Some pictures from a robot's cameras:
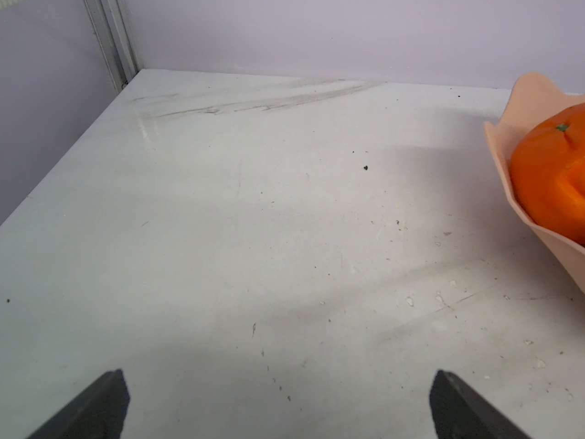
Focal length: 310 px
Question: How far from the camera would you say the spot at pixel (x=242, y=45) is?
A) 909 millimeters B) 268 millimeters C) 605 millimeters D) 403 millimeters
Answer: D)

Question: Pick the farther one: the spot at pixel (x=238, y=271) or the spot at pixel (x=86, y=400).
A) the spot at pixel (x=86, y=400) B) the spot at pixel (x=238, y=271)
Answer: B)

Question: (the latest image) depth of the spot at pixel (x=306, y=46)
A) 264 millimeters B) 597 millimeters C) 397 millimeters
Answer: C)

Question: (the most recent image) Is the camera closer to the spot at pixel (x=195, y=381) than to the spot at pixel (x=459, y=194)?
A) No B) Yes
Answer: B)

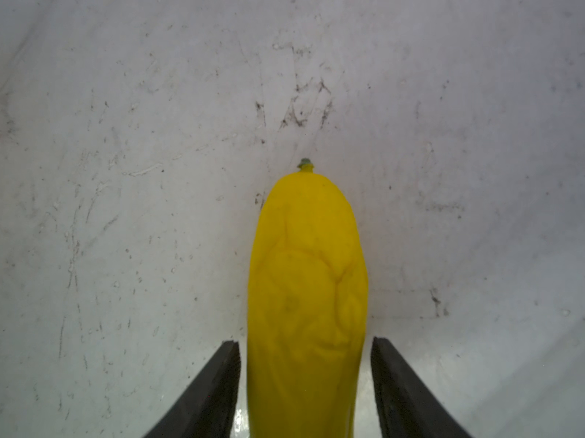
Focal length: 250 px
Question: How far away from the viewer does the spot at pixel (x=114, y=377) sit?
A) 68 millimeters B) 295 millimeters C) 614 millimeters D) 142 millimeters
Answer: D)

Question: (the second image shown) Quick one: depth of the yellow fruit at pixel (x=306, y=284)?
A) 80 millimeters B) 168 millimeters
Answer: A)

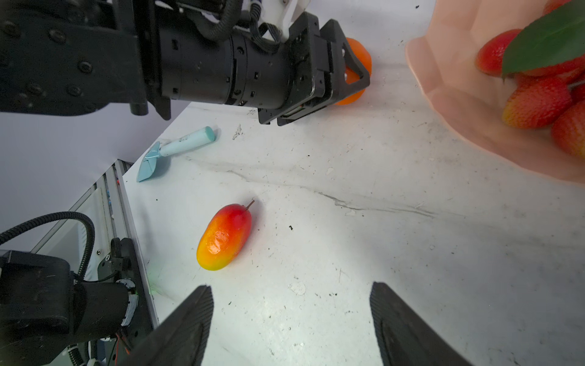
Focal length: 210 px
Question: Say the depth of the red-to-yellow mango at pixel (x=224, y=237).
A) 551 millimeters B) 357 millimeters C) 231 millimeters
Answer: C)

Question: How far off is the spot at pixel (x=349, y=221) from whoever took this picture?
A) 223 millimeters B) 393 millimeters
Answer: A)

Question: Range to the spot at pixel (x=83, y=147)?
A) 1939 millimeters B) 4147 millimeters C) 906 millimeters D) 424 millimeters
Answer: D)

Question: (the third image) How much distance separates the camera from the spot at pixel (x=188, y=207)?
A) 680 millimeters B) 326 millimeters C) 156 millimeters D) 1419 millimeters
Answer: B)

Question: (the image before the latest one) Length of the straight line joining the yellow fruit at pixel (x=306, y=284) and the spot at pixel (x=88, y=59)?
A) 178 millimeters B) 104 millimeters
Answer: A)

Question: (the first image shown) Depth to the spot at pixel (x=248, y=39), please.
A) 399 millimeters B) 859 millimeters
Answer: A)

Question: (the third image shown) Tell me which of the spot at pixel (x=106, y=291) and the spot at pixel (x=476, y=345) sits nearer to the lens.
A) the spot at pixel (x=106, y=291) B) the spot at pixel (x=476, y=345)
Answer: B)

